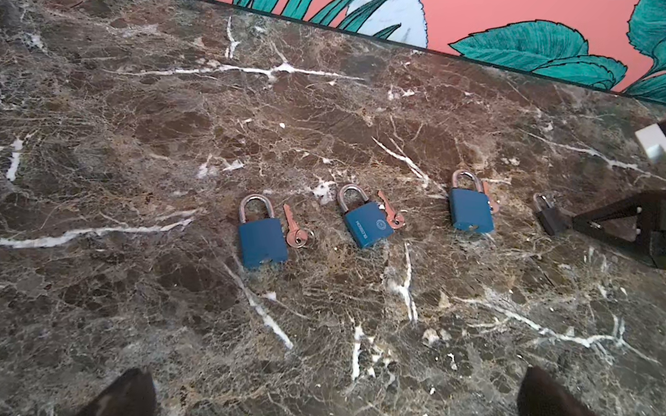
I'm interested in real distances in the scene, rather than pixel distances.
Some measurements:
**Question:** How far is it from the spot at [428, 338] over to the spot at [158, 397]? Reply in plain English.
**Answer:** The distance from the spot at [428, 338] to the spot at [158, 397] is 8.5 in.

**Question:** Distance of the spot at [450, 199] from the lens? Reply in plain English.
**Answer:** The spot at [450, 199] appears at a camera distance of 15.7 in.

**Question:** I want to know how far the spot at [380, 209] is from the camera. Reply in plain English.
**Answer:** Measured from the camera, the spot at [380, 209] is 15.0 in away.

